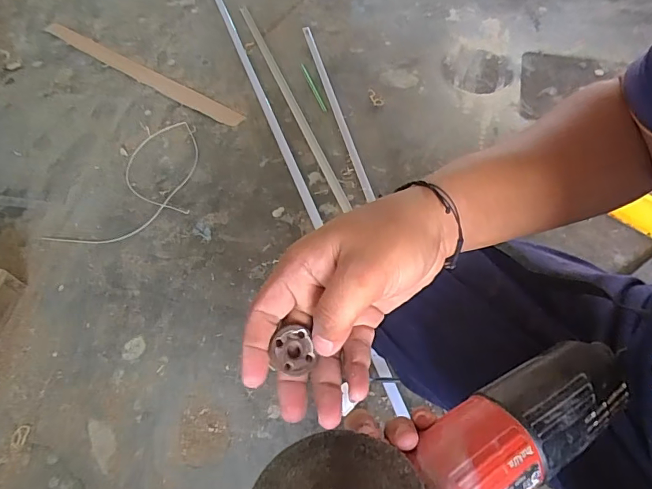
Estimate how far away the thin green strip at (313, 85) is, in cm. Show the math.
Endpoints: (301, 64), (326, 112)
Actual size ≈ 12.7 cm
Size in the image = √((326 − 301)² + (112 − 64)²) = 54 px
Focal length ≈ 450 px
Distance = focal length × actual size ÷ size in the image = 450 × 12.7 ÷ 54 = 105.8 cm
